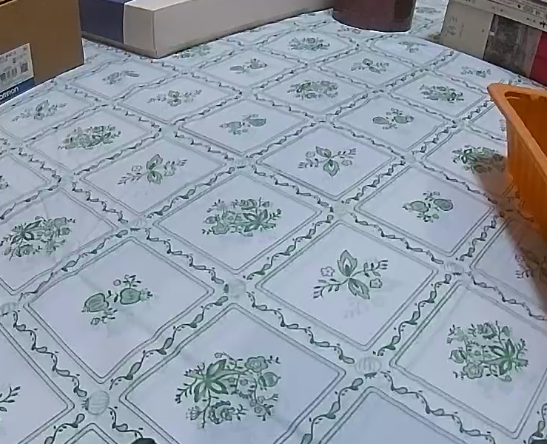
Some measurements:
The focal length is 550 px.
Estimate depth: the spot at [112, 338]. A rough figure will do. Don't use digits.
Two hundred seventy-one millimetres

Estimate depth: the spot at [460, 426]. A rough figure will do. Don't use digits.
Two hundred thirty-two millimetres

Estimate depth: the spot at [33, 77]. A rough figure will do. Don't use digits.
Five hundred twenty-eight millimetres

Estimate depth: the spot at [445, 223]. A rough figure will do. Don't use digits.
Three hundred fifty-nine millimetres

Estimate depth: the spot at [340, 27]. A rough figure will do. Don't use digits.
Six hundred eighty-seven millimetres

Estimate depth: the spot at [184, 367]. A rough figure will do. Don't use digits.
Two hundred fifty-nine millimetres

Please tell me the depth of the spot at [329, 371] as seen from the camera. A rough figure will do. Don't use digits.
Two hundred fifty-eight millimetres

